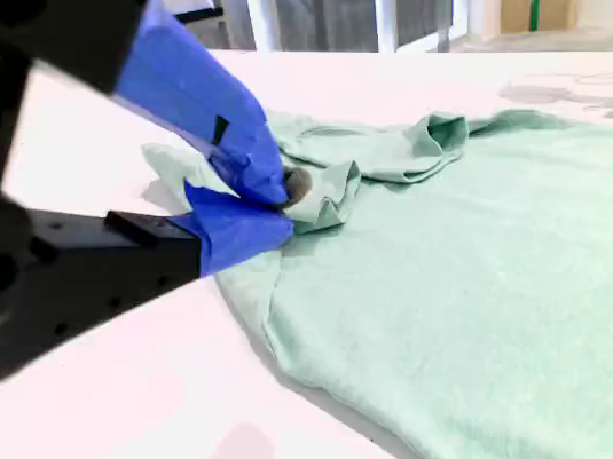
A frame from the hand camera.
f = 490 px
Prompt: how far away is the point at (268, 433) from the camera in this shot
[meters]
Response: Looks like 0.150 meters.

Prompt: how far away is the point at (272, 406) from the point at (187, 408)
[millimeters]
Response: ~28 millimeters

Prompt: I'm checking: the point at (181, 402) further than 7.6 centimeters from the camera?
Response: yes

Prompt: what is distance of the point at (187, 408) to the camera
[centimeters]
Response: Somewhere near 16.4 centimeters.

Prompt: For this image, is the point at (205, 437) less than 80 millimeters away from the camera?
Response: no

